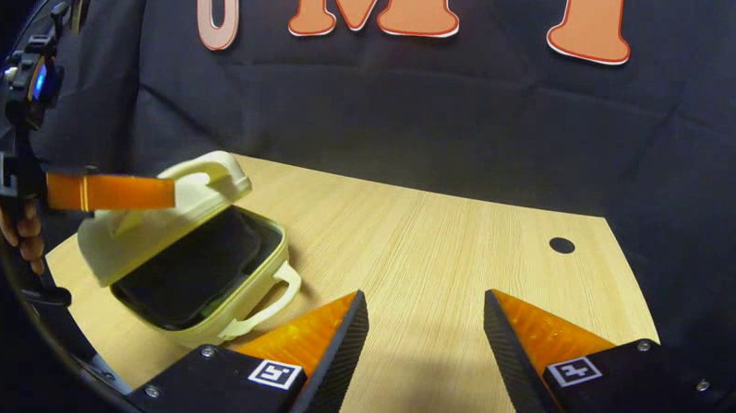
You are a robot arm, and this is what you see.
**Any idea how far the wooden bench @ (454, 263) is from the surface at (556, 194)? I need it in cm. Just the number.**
28.7

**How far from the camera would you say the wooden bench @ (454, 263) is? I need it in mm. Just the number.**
479

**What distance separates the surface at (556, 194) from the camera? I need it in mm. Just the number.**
545

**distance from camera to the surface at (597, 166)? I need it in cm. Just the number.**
46.4

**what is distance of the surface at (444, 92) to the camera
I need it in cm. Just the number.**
50.2

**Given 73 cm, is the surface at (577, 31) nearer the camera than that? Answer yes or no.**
Yes

